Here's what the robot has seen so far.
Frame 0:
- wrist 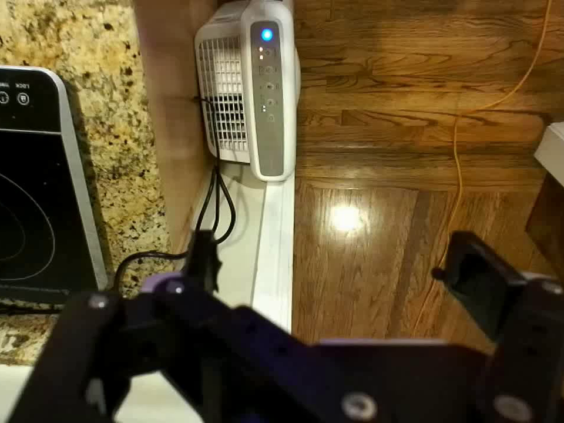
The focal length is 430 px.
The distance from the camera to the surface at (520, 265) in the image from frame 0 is 186.4 cm.
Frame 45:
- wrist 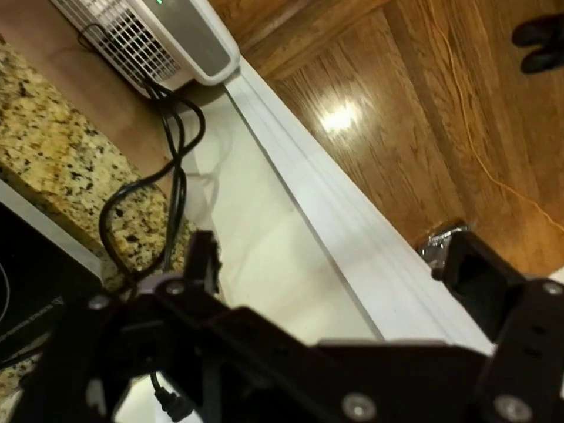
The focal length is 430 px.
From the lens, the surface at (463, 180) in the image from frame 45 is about 198.1 cm away.
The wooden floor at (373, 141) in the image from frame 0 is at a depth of 157.3 cm.
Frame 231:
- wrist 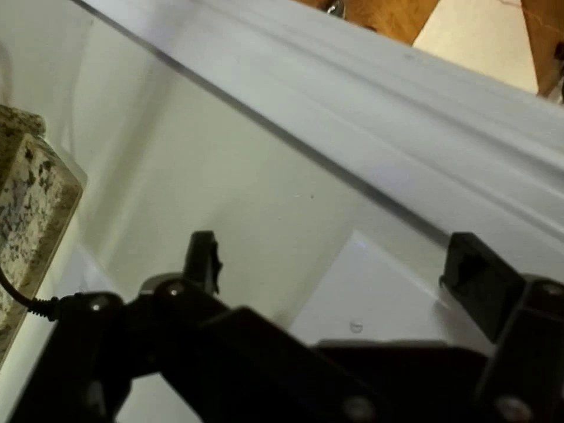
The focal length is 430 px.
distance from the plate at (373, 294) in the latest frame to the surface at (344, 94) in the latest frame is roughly 10.7 cm
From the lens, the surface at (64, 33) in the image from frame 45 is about 77.4 cm away.
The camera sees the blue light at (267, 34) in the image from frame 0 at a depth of 91.1 cm.
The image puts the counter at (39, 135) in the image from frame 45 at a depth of 41.4 cm.
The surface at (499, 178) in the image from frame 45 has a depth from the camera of 204.3 cm.
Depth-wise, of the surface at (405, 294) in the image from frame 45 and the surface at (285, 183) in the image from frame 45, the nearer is the surface at (405, 294) in the image from frame 45.
